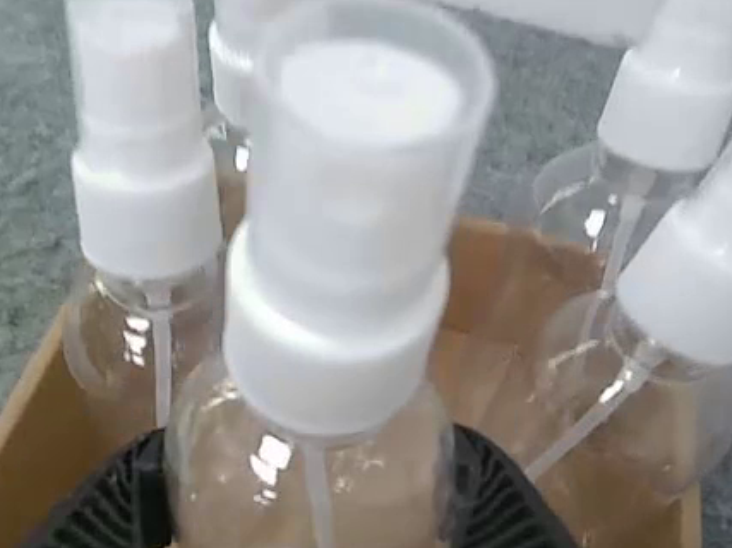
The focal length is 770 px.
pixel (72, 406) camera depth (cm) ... 22.2
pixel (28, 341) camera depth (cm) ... 27.0
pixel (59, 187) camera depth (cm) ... 32.1
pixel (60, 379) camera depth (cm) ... 21.6
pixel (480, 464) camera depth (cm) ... 11.7
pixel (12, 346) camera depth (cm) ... 26.7
